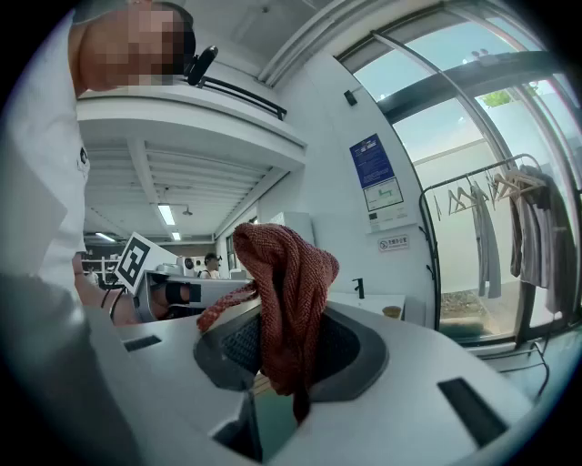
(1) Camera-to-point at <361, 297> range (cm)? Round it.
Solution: I'd estimate 105 centimetres.
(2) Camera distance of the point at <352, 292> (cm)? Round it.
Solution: Looks like 122 centimetres.
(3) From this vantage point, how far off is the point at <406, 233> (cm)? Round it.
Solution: I'd estimate 89 centimetres.
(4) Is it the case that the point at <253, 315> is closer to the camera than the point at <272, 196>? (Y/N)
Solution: Y
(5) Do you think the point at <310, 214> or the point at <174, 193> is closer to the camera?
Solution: It's the point at <310, 214>.
